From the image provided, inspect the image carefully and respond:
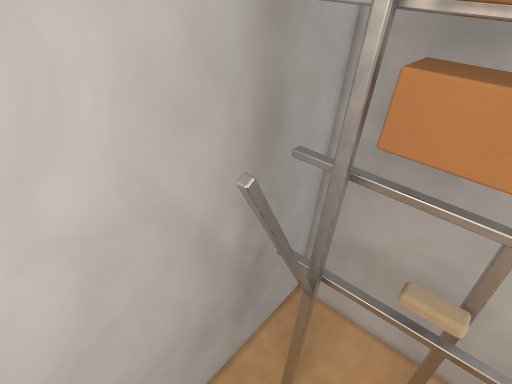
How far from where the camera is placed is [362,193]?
172.9 centimetres

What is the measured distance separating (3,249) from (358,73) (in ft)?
2.933

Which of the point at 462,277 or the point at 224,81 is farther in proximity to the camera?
the point at 462,277

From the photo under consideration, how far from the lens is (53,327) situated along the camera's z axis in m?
0.806

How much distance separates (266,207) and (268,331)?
5.418 feet

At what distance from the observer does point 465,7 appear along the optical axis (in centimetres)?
69.7

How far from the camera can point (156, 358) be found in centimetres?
124.9

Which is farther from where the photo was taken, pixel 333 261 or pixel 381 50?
pixel 333 261

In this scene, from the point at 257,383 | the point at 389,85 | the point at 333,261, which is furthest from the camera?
the point at 333,261

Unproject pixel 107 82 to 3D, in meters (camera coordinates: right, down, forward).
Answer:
(-0.311, -0.229, 0.662)

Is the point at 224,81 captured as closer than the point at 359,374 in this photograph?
Yes

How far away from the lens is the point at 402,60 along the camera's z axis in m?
1.353

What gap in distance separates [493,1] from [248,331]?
1888 millimetres

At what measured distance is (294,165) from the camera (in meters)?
1.513

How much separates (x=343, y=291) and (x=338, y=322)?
1023mm

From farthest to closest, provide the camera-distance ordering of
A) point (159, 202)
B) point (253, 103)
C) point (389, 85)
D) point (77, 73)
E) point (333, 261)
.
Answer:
point (333, 261) > point (389, 85) > point (253, 103) > point (159, 202) > point (77, 73)

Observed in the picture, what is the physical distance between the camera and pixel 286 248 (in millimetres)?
841

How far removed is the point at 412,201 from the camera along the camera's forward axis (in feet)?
3.099

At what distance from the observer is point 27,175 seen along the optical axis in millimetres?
614

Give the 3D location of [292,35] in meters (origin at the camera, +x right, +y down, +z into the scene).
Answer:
(0.126, -0.540, 1.090)

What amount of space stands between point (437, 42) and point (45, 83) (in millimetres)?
1351

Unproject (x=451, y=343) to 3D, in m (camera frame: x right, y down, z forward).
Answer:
(0.727, 0.563, 1.175)

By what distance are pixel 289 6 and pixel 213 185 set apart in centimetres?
63.1
